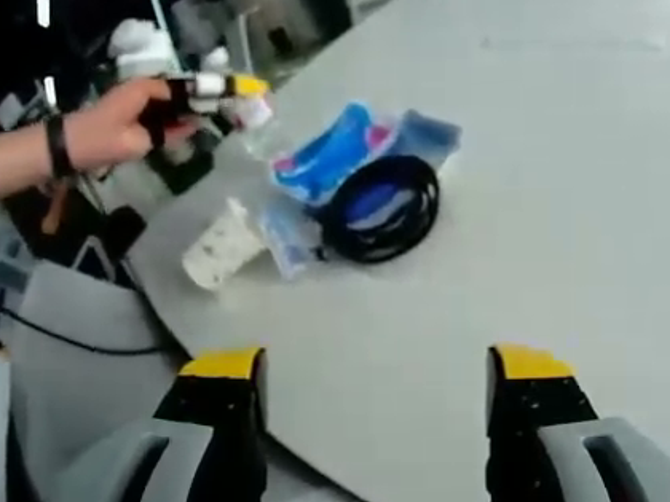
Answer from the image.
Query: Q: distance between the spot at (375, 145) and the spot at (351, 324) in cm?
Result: Roughly 19.3 centimeters.
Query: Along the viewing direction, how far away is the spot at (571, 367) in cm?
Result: Close to 15.4 centimeters.
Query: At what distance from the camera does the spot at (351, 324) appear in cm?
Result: Somewhere near 25.0 centimeters.
